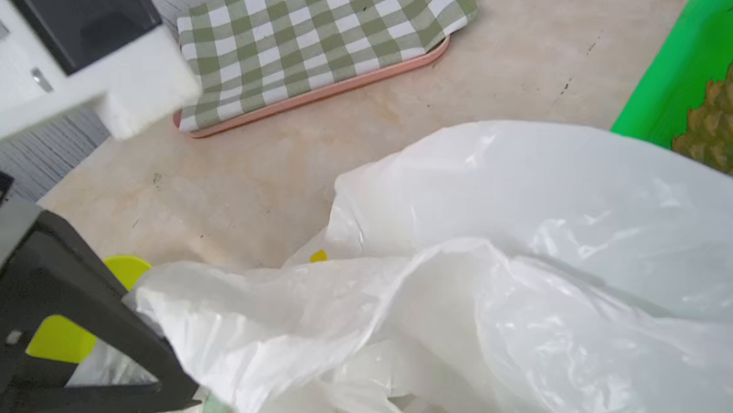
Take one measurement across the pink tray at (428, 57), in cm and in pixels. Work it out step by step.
Real size ≈ 26.6 cm
Edges: (199, 138), (448, 46)
Size in pixels = √((448 - 199)² + (138 - 46)²) = 265 px
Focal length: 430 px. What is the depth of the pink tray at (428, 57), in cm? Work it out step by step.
Distance from the camera = focal length · real size / size in pixels = 430 · 26.6 / 265 = 43.2 cm
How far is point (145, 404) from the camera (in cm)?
15.4
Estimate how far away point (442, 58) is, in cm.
42.5
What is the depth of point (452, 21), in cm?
41.9
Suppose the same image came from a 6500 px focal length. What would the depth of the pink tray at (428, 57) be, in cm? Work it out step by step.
Distance from the camera = focal length · real size / size in pixels = 6500 · 26.6 / 265 = 652.5 cm
